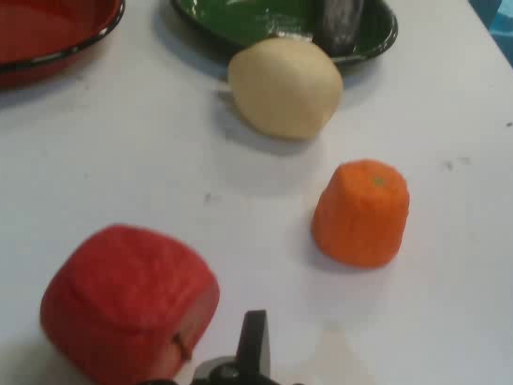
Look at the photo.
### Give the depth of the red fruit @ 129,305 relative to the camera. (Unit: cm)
23.2 cm

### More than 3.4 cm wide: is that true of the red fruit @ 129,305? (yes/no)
Yes

